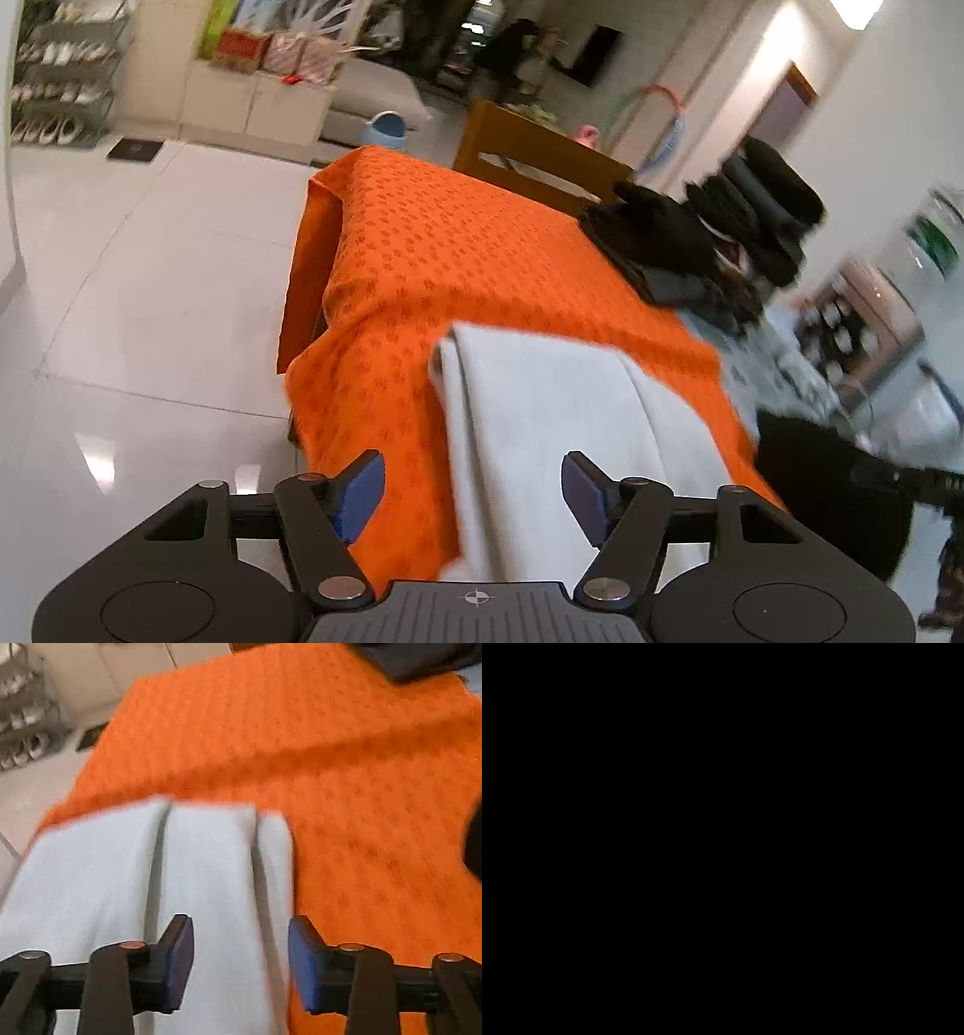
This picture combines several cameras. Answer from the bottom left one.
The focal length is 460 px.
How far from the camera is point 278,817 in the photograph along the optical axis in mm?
434

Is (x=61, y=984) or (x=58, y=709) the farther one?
(x=58, y=709)

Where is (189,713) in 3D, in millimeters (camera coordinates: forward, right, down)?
(693, -80, -194)

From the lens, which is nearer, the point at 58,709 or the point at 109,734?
the point at 109,734

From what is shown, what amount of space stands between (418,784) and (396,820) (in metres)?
0.06

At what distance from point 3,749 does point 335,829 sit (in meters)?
2.95

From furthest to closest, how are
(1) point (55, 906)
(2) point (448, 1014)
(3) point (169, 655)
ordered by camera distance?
(3) point (169, 655)
(1) point (55, 906)
(2) point (448, 1014)

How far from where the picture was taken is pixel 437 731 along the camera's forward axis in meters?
0.47

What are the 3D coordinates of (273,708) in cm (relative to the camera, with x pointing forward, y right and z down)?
(62.9, 4.6, -18.3)

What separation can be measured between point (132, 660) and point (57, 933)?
2446 millimetres

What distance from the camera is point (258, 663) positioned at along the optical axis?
0.75 metres

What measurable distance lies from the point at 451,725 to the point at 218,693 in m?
0.38

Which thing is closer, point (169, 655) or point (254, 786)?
point (254, 786)

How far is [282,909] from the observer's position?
36.3 centimetres

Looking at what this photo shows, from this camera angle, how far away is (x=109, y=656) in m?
2.48

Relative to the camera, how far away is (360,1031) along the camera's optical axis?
0.07 metres

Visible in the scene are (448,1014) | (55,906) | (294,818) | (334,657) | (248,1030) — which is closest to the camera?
(448,1014)

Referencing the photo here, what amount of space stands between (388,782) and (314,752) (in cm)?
9.3

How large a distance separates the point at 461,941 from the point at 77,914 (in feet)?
1.05

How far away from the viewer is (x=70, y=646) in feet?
7.98

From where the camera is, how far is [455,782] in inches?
16.98

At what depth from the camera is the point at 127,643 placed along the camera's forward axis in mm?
2414

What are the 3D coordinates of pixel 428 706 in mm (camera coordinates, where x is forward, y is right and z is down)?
(528, 236, -166)
